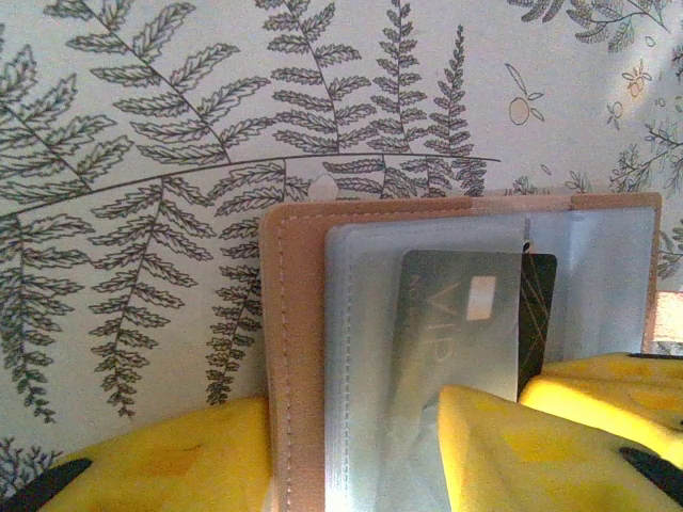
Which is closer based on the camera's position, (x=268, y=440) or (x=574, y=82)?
(x=268, y=440)

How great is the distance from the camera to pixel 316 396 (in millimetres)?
89

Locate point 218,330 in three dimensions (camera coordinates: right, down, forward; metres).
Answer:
(-0.026, 0.015, 0.085)

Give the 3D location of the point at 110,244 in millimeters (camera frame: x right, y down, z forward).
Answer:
(-42, -2, 74)

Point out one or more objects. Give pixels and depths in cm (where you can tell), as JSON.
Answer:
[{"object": "fern-print cloth", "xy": [139, 213], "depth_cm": 7.5}, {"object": "grey card", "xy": [453, 309], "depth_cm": 10.0}, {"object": "clear sleeve", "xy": [363, 320]}]

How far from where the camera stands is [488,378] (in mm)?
109

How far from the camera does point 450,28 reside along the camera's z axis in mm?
105

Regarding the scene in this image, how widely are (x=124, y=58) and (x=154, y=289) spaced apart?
0.041 m

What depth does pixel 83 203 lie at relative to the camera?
7.1 cm

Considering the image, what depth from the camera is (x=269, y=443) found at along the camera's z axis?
0.091 meters

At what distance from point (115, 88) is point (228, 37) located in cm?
2.3

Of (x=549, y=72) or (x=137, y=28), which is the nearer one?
(x=137, y=28)

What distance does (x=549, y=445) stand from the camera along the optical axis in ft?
0.227

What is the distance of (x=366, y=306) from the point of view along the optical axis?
8.9 centimetres

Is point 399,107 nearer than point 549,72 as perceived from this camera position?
Yes

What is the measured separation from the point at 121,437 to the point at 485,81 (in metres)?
0.118

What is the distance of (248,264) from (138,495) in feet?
0.144

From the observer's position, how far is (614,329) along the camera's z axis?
15.1 centimetres
